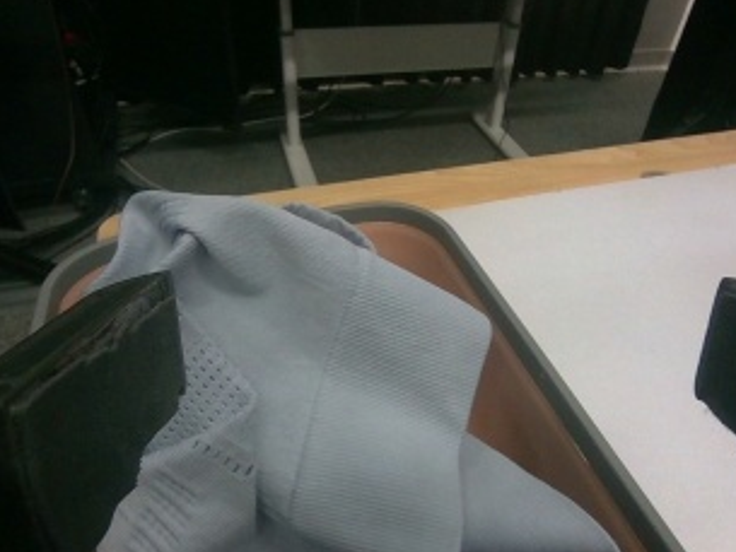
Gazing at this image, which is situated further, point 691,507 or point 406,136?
point 406,136

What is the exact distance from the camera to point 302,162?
5.505ft

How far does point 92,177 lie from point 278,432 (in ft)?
4.84

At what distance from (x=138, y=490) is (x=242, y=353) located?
51 millimetres

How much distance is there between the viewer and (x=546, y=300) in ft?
1.20

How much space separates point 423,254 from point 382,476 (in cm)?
14.6

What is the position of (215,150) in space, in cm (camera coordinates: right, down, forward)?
(-50.9, -42.2, 178.4)

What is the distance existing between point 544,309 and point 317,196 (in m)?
0.24

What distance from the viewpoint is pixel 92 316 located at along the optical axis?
0.239 feet

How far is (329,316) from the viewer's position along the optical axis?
7.28 inches

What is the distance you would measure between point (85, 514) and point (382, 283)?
131 mm

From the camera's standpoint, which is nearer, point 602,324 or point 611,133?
point 602,324

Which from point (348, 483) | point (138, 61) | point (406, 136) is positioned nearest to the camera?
point (348, 483)

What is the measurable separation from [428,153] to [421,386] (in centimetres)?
171.0

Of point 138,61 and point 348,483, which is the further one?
point 138,61

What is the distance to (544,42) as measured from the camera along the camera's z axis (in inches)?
86.48

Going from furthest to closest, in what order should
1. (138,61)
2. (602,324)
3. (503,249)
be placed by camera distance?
(138,61) > (503,249) > (602,324)

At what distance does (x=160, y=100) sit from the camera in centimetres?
170.3

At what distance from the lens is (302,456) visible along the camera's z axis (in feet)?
0.56

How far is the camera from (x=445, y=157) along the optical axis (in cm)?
179.0

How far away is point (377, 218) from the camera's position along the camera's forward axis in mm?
296

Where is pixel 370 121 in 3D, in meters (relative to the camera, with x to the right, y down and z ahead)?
(0.011, -0.585, 1.989)

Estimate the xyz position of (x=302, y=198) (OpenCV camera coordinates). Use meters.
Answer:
(-0.060, -0.072, 0.493)
